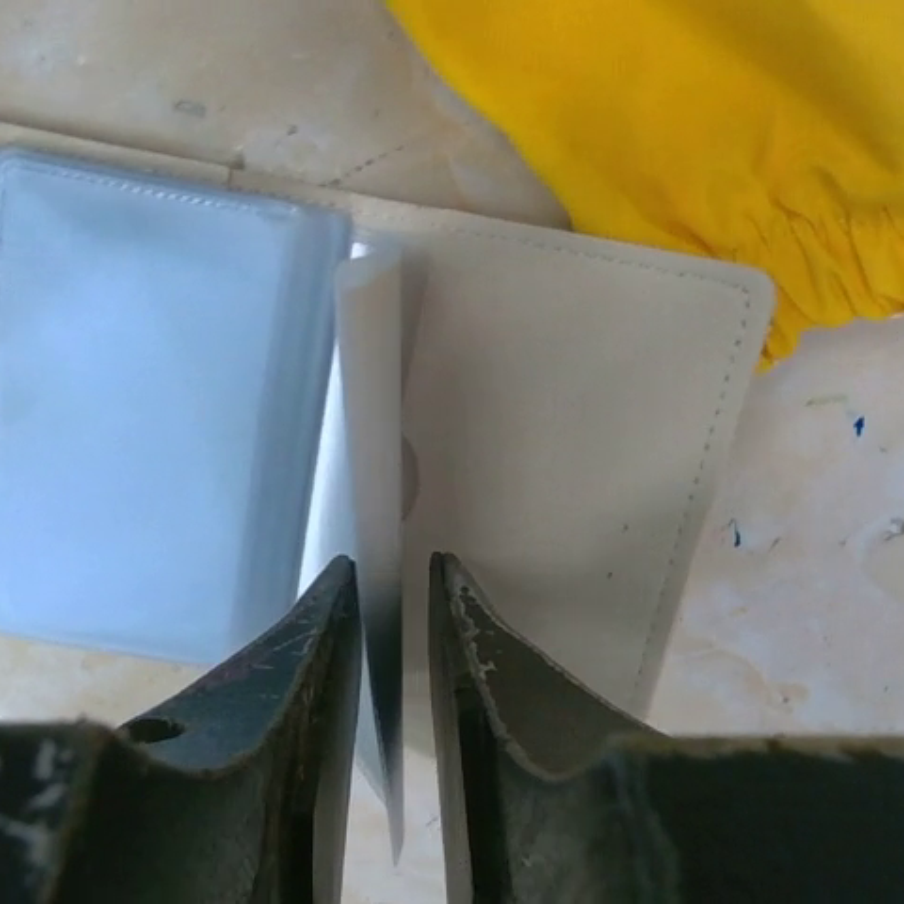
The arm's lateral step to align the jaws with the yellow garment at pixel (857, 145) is 73 mm to the right.
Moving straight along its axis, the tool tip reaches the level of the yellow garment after 38 mm.
